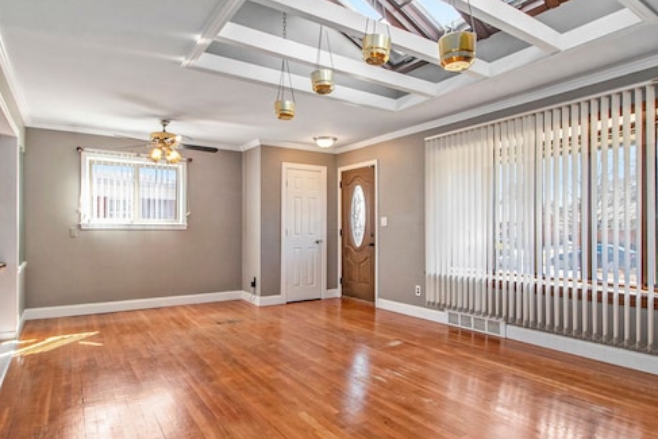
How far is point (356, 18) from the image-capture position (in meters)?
3.09

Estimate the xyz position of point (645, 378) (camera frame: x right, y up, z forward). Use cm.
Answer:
(260, -131, 312)

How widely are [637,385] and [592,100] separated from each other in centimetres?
251

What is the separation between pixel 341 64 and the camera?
153 inches

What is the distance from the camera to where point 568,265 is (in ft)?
12.5

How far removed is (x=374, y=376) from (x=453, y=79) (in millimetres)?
3063

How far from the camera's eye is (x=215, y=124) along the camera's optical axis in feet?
19.1

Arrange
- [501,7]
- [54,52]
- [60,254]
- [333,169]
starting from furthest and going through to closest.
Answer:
[333,169]
[60,254]
[54,52]
[501,7]

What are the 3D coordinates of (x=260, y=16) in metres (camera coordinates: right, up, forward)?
(-0.64, 1.91, 3.98)

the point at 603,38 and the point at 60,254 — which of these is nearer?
the point at 603,38

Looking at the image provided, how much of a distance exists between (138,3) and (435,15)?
249 centimetres

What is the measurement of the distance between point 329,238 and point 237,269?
1.72 meters

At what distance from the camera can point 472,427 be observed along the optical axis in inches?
95.3

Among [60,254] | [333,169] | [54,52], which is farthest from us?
[333,169]

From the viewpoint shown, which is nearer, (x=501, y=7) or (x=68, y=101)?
(x=501, y=7)

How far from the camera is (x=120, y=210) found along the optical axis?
630 centimetres

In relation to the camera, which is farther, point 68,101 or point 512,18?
point 68,101

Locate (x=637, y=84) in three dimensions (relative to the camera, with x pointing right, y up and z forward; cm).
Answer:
(264, 115, 337)

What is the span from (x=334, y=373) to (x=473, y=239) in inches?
96.0

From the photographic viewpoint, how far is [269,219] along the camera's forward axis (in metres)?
6.76

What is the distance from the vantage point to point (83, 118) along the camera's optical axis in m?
5.57

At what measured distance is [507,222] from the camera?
4.41 m

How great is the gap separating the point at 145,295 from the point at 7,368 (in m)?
2.76
